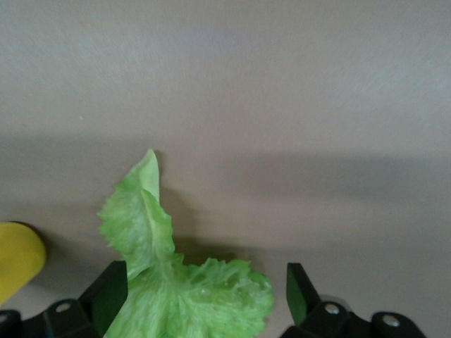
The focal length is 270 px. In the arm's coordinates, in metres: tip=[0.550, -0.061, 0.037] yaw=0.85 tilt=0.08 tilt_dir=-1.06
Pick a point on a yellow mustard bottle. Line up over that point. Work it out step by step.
Yellow mustard bottle: pixel (22, 249)
Going straight down, the gripper lands at: (209, 267)
Error right in the picture ≈ -0.122 m
Error up in the picture ≈ 0.006 m
Picture right, in the arm's axes = (cos(yaw), sin(yaw)) = (cos(0.85), sin(0.85)) = (0.660, 0.751)
Picture up, in the arm's axes = (-sin(yaw), cos(yaw)) = (-0.751, 0.660)
Move = error right × picture right + error up × picture up = -0.122 × (0.660, 0.751) + 0.006 × (-0.751, 0.660) = (-0.085, -0.088) m
Target = tip + move = (0.550, -0.061) + (-0.085, -0.088) = (0.465, -0.149) m
Distance to move = √((-0.085)² + (-0.088)²) = 0.122 m
Lined up to begin with (within 0.02 m)? 0.122 ≥ 0.02, so no
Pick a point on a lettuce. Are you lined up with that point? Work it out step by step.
Lettuce: pixel (218, 298)
Going straight down, the gripper lands at: (209, 267)
Error right in the picture ≈ 0.004 m
Error up in the picture ≈ -0.038 m
Picture right, in the arm's axes = (cos(yaw), sin(yaw)) = (cos(0.85), sin(0.85)) = (0.660, 0.751)
Picture up, in the arm's axes = (-sin(yaw), cos(yaw)) = (-0.751, 0.660)
Move = error right × picture right + error up × picture up = 0.004 × (0.660, 0.751) + (-0.038) × (-0.751, 0.660) = (0.031, -0.022) m
Target = tip + move = (0.550, -0.061) + (0.031, -0.022) = (0.581, -0.083) m
Distance to move = √(0.031² + (-0.022)²) = 0.038 m
Lined up (within 0.02 m)? 0.038 ≥ 0.02, so no
